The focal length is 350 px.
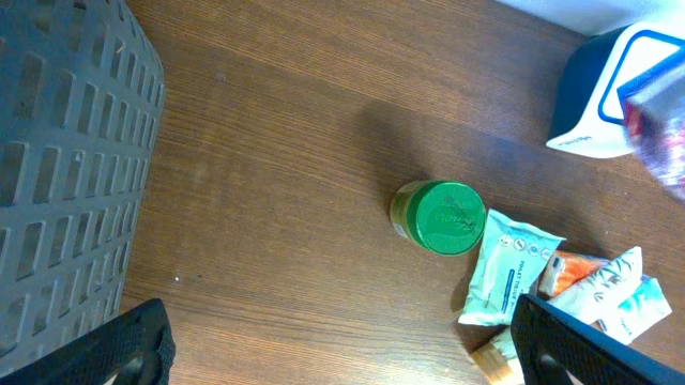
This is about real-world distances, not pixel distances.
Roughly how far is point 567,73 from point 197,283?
0.473 meters

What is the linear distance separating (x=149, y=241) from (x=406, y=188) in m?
0.264

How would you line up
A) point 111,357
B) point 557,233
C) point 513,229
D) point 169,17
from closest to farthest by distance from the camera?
point 111,357 → point 169,17 → point 513,229 → point 557,233

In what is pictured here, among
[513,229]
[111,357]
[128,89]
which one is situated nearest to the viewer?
[111,357]

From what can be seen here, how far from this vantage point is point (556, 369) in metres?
0.077

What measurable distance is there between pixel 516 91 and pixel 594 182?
0.151 meters

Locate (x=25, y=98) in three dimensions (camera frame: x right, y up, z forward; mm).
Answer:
(-131, 39, 142)

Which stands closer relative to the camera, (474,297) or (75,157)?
(75,157)

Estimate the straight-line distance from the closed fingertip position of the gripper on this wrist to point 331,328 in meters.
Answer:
0.304

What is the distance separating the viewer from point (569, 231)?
0.418 m

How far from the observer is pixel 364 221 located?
37.9 centimetres

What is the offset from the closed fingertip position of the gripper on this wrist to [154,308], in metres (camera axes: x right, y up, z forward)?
(-0.048, 0.004, -0.005)

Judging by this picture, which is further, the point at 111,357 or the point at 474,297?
the point at 474,297

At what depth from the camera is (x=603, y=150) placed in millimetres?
383

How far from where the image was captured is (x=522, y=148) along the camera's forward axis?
405 millimetres

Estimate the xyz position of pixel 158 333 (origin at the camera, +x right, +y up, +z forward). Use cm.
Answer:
(-4.9, -3.7, 9.2)

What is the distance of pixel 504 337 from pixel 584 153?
0.233 m

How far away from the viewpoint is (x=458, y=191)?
0.971 ft

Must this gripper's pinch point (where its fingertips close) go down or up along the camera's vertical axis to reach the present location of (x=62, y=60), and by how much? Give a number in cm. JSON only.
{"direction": "up", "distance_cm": 9.5}

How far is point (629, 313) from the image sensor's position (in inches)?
15.64

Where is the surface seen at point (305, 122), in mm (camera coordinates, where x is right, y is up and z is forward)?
(-40, 75, 367)

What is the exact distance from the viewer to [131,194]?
30.1 centimetres

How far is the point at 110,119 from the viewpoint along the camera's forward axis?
222 mm

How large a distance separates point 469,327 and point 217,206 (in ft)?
1.027

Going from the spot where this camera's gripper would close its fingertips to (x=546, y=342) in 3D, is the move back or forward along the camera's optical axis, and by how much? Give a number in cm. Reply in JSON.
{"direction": "back", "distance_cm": 1.7}

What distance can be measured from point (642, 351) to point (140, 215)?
617 mm

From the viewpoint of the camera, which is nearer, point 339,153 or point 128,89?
point 128,89
